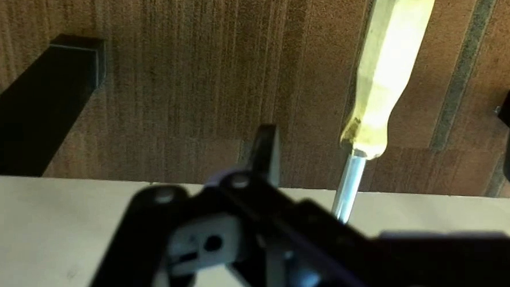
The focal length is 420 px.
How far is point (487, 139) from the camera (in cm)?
144.5
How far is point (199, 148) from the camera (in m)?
1.21
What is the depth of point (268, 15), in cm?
108.8
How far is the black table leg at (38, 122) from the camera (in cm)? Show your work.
Real span: about 14.3 cm
Edge pixels: (4, 90), (61, 144)
Apparent span = sqrt((61 - 4)^2 + (144 - 90)^2) = 79 px
Depth = focal length * real span / apparent span = 420 * 14.3 / 79 = 76.0 cm
